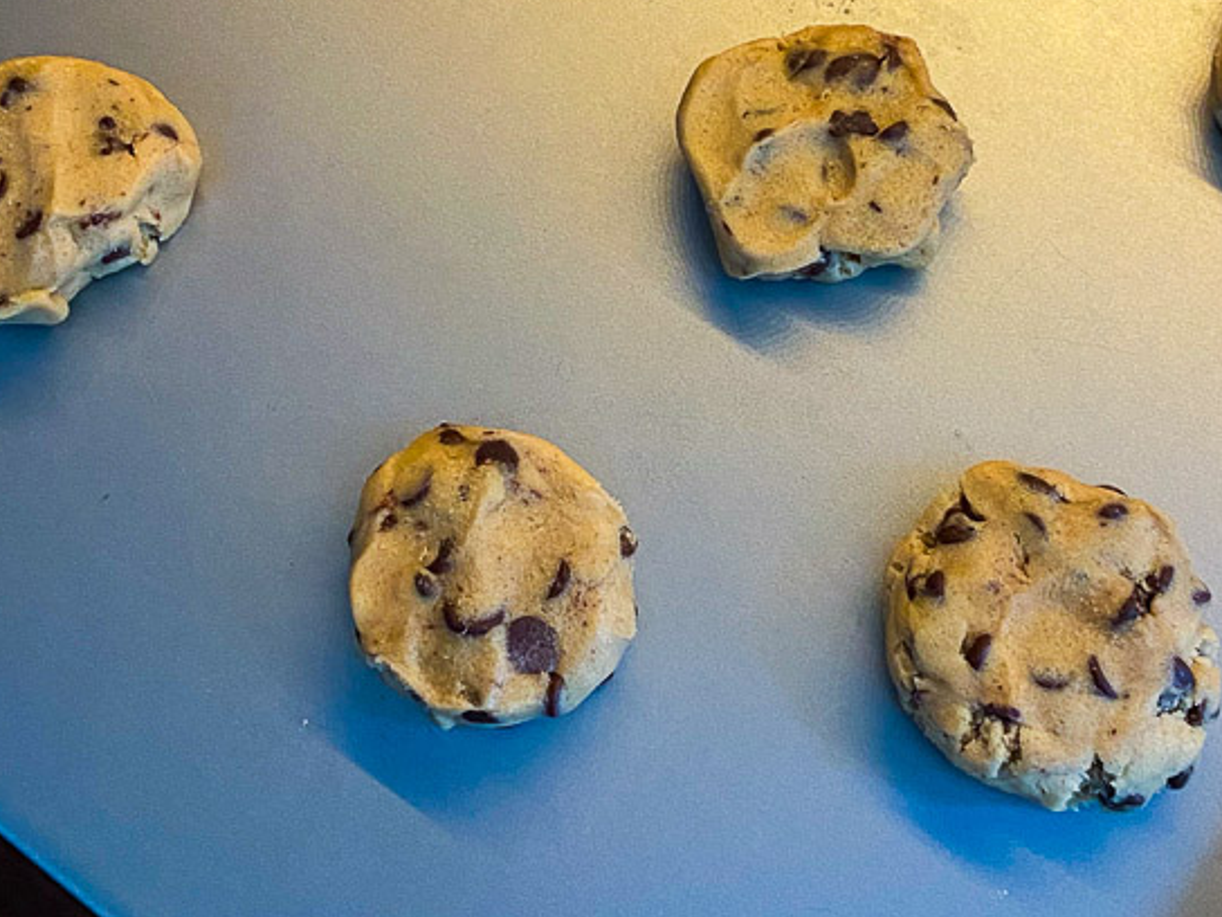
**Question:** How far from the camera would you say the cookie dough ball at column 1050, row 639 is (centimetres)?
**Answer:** 42.2

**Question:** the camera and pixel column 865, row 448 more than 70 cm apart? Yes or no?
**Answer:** No

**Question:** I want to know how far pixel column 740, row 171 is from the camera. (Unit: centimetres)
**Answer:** 44.5

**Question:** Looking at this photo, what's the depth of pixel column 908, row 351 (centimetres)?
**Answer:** 45.3

